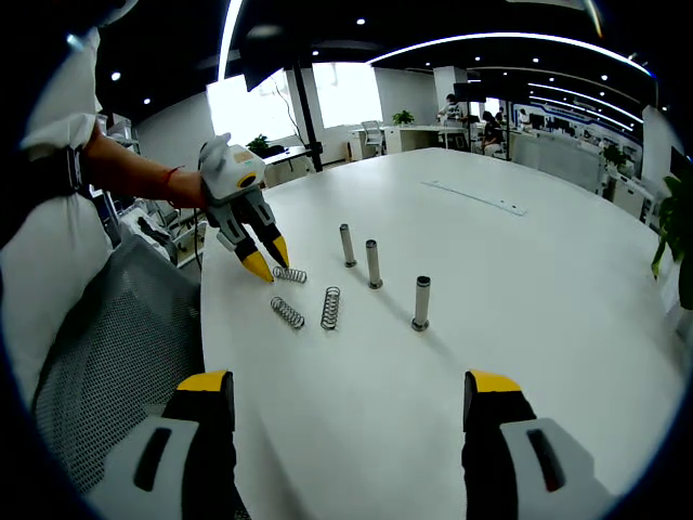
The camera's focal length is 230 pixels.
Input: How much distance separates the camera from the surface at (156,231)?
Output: 93.6 cm
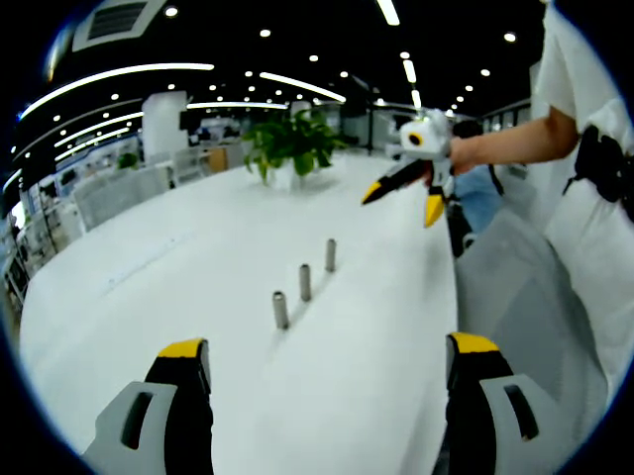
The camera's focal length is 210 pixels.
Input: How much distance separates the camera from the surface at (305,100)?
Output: 502.9 cm
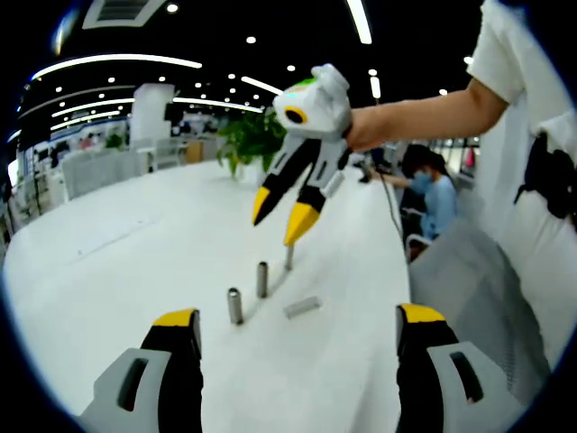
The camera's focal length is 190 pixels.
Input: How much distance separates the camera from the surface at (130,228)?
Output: 33.6 cm
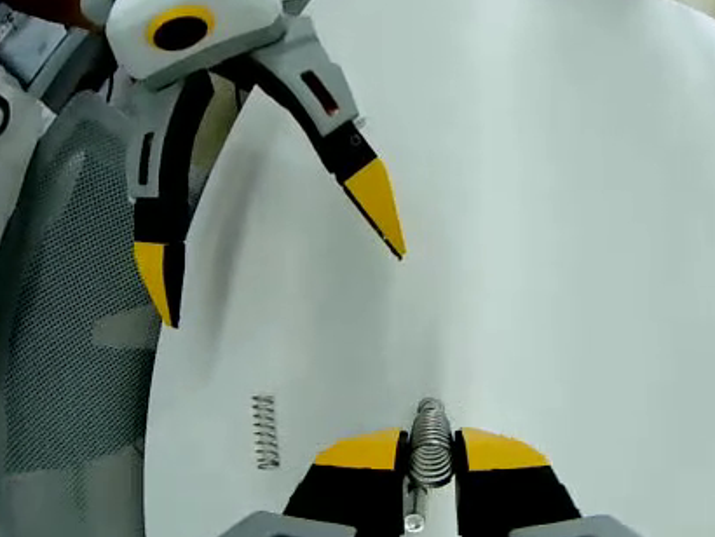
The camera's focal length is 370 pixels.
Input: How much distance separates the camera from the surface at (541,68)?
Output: 29.3 cm
